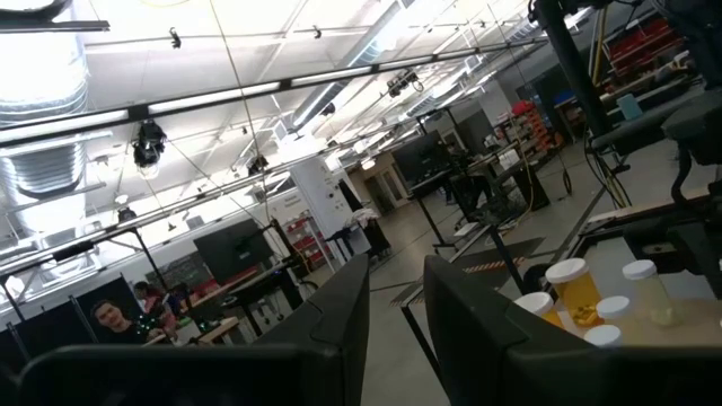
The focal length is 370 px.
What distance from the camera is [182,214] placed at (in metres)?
4.611

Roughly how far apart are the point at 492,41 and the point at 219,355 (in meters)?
5.484

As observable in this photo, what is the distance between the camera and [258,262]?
11.116 feet

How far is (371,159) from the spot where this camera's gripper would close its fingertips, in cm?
527.4

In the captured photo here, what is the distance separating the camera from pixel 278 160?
481.6cm

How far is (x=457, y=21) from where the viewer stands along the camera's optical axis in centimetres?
444.4

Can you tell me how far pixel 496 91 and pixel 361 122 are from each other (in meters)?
1.970

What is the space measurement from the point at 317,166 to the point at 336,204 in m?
0.596

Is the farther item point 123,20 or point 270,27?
point 270,27

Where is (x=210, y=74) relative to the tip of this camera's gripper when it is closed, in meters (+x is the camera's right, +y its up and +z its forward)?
(-1.440, 1.243, 3.266)

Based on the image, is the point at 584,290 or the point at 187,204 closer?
the point at 584,290

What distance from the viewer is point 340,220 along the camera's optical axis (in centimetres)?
504.0

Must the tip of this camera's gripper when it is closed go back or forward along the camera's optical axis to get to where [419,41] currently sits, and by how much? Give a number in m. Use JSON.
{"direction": "forward", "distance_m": 4.278}

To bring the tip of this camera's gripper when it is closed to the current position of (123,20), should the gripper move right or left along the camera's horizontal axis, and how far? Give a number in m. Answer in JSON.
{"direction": "left", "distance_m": 1.609}

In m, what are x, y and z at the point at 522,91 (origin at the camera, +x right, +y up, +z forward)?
(2.184, 1.580, 5.001)

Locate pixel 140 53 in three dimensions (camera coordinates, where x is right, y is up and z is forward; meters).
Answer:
(-1.693, 1.159, 2.736)

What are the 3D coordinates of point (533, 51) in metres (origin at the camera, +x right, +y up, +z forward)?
(2.287, 2.105, 4.910)

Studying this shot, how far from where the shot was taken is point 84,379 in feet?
0.118

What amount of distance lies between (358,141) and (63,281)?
3748 mm

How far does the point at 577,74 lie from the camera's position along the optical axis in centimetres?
81.3

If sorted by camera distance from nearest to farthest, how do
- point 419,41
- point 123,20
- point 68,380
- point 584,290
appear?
1. point 68,380
2. point 584,290
3. point 123,20
4. point 419,41

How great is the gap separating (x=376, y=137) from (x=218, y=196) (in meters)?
2.263

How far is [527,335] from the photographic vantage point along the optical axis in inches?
2.40

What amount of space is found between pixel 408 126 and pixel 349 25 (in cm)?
175.7

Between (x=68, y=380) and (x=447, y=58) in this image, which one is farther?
(x=447, y=58)

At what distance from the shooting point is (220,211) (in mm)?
4787

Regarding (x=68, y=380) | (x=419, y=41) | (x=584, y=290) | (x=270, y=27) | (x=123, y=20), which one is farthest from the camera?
(x=419, y=41)
